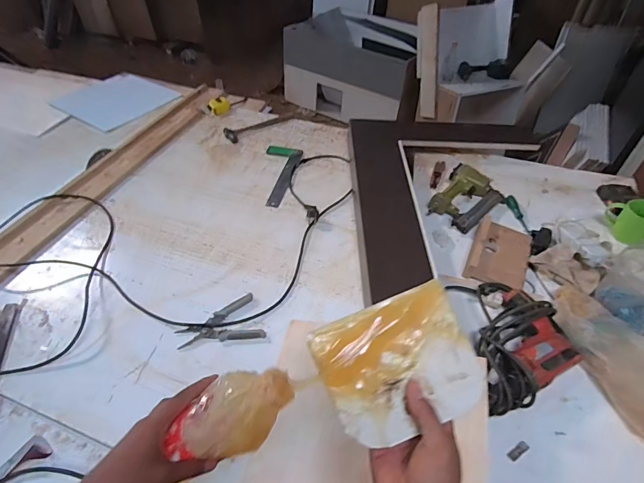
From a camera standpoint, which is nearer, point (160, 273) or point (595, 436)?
point (595, 436)

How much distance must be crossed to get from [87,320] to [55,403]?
196mm

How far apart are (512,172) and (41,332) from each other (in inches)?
57.15

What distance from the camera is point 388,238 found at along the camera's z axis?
96.4cm

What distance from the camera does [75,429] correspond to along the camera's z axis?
70.1 cm

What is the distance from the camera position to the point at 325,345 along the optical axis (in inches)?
14.73

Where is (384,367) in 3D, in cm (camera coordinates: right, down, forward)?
(6.0, 12.4, 37.2)

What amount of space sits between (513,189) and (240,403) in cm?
117.1

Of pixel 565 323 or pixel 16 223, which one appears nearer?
pixel 565 323

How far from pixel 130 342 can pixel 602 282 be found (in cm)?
108.3

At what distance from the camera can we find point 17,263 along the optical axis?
100.9cm

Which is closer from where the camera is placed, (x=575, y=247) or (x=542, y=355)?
(x=542, y=355)

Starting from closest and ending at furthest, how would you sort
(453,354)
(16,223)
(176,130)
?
1. (453,354)
2. (16,223)
3. (176,130)

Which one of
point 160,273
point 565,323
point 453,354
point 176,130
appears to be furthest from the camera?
point 176,130

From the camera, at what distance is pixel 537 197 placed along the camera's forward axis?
1238 mm

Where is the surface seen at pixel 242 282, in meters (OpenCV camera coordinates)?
(-0.201, 0.104, 0.956)

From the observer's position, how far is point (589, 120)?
2412mm

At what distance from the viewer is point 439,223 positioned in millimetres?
1122

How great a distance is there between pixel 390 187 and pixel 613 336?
617 millimetres

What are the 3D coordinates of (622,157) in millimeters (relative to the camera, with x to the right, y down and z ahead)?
(1573, -433, 2107)

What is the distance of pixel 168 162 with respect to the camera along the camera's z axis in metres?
1.379

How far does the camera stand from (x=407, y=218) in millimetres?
1036

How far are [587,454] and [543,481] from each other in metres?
0.101
